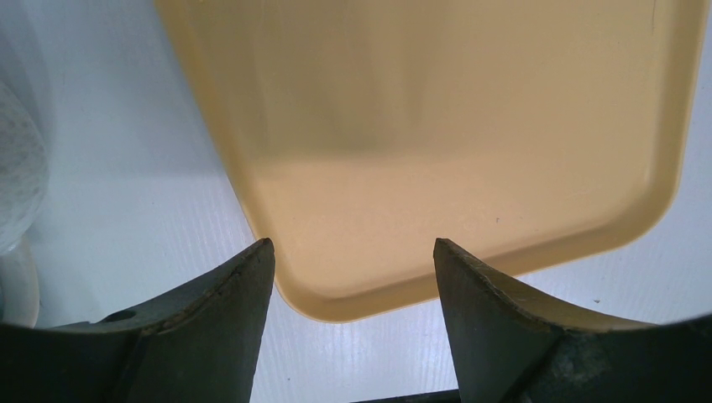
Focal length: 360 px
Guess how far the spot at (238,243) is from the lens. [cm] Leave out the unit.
19.4
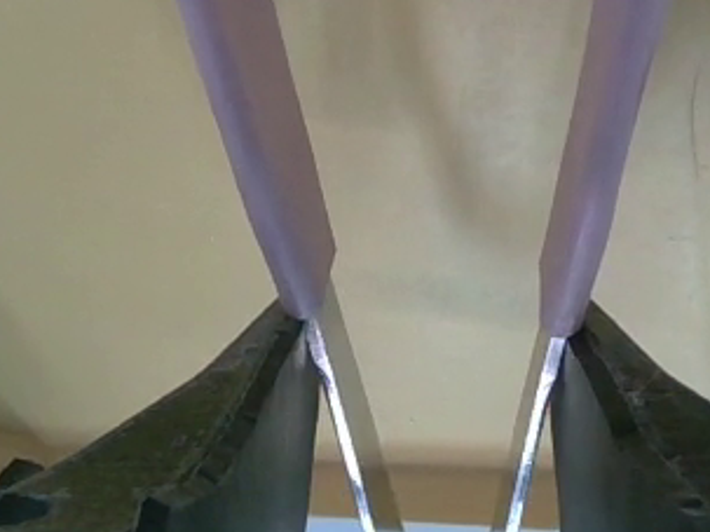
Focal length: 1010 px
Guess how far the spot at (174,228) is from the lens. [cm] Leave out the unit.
19.2
